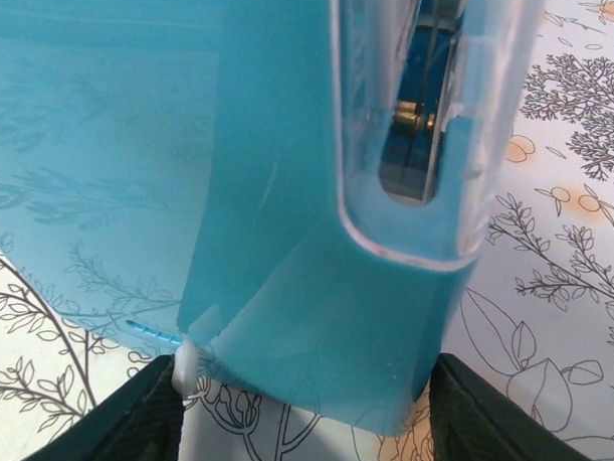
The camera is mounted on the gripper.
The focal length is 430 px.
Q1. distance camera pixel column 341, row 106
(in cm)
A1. Roughly 4 cm.

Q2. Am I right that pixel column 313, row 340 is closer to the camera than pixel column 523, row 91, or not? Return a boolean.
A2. True

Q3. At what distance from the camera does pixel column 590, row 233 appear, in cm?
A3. Close to 14 cm.

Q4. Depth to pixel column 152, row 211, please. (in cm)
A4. 6 cm, roughly.

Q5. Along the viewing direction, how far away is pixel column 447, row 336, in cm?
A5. The camera is 12 cm from pixel column 447, row 336.

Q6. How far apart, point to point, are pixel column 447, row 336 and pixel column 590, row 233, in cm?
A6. Approximately 6 cm.

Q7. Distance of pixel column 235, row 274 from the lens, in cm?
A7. Looks like 7 cm.

